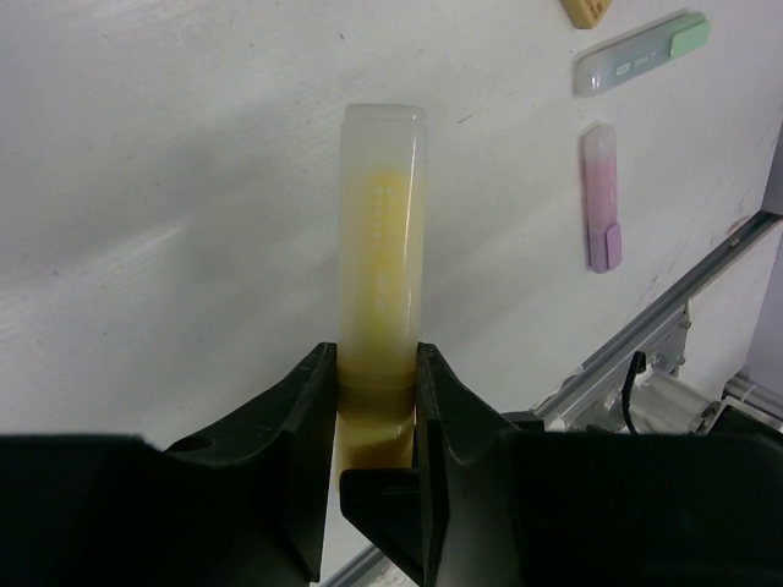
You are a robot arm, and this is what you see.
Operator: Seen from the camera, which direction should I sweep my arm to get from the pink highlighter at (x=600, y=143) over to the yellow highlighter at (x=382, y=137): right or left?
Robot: Left
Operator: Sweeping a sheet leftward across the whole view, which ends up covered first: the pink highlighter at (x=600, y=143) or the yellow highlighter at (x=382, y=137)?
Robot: The pink highlighter
